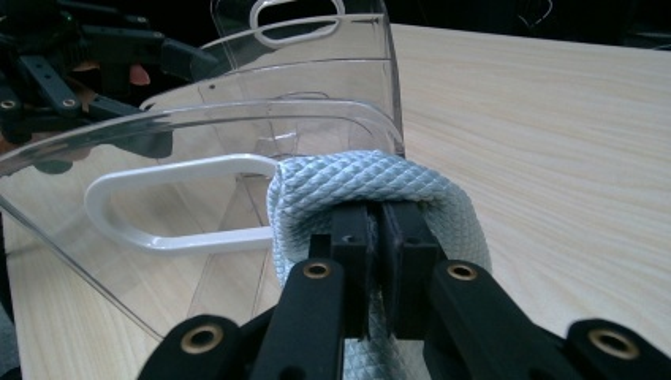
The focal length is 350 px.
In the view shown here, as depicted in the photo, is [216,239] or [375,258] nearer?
[375,258]

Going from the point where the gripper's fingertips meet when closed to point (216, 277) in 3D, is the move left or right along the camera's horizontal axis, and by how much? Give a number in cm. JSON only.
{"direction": "left", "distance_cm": 9.4}

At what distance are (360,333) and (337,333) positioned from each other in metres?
0.03

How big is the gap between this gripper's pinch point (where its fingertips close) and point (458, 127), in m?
0.25

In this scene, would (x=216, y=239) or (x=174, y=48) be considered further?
(x=174, y=48)

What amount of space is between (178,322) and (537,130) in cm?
32.5

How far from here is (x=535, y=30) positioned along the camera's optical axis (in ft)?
5.16

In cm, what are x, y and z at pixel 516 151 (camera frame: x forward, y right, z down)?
(28.9, 15.3, -3.3)

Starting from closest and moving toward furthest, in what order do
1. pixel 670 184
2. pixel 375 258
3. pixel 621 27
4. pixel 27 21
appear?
1. pixel 375 258
2. pixel 27 21
3. pixel 670 184
4. pixel 621 27

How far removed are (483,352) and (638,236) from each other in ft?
0.75

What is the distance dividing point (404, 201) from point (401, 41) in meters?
0.51

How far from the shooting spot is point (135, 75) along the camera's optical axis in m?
0.24

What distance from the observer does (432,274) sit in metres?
0.07

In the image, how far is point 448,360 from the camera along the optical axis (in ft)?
0.22

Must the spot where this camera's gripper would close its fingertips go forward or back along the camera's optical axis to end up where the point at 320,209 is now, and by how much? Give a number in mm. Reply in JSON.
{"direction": "back", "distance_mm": 20}

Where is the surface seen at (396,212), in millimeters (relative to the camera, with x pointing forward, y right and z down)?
(85, 15, 6)

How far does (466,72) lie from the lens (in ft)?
1.36

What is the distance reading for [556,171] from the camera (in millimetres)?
263

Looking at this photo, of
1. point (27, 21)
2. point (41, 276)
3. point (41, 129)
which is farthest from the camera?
point (41, 276)

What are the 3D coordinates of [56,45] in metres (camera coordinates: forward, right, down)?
(0.202, -0.165, -0.085)

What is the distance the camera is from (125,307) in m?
0.24

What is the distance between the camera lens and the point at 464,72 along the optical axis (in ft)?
1.37

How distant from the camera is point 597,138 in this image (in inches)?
11.08

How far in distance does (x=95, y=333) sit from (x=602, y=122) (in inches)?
16.80

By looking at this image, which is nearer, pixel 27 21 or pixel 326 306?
pixel 326 306

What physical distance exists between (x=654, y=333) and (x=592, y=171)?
0.415 ft

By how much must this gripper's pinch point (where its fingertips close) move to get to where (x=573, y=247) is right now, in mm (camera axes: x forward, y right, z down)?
(99, 139, 29)
